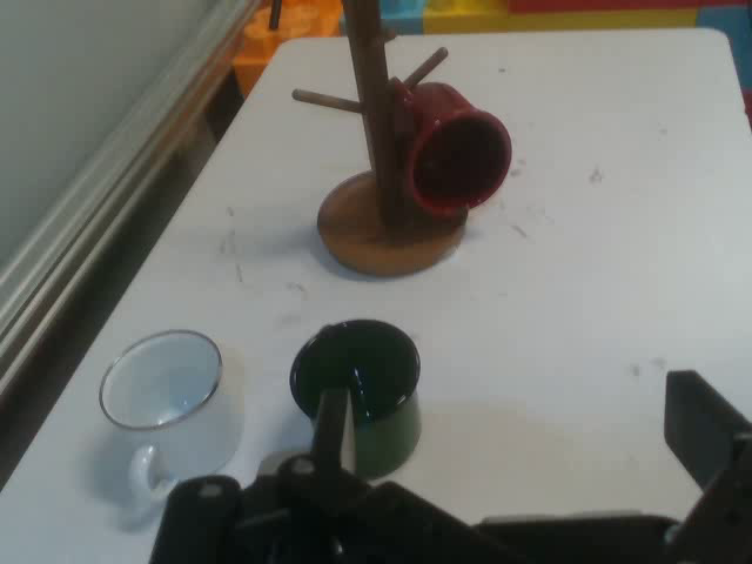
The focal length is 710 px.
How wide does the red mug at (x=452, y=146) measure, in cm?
9.9 cm
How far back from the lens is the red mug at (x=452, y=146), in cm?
69.2 cm
